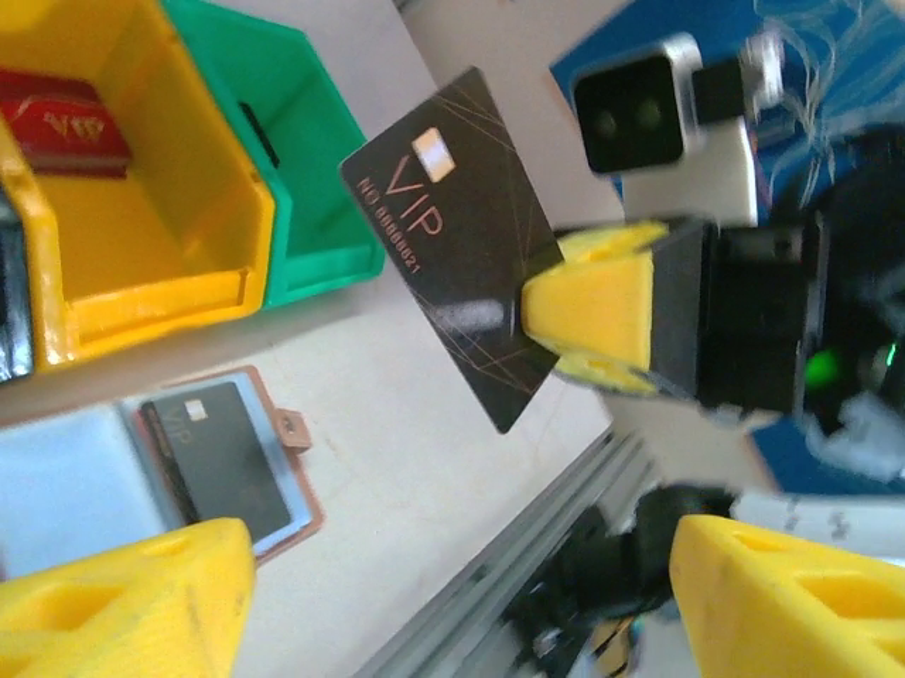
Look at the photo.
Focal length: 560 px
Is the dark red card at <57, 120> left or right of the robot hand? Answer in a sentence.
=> To center on the dark red card at <57, 120>, the arm must translate left.
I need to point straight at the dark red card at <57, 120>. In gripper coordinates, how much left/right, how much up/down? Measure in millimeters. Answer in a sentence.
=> It's 216 millimeters left and 49 millimeters up in the gripper's frame.
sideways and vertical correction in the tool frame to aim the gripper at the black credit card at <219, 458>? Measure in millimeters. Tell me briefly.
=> The gripper should go 123 millimeters left and 108 millimeters down.
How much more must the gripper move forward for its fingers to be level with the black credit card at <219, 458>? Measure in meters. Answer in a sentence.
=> Along the gripper's pointing direction, the black credit card at <219, 458> lies ahead of the fingertips by 0.160 meters.
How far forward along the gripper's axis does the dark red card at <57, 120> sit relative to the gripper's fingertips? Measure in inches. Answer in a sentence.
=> Along the tool axis, the dark red card at <57, 120> sits beyond the tool tip by 9.7 inches.
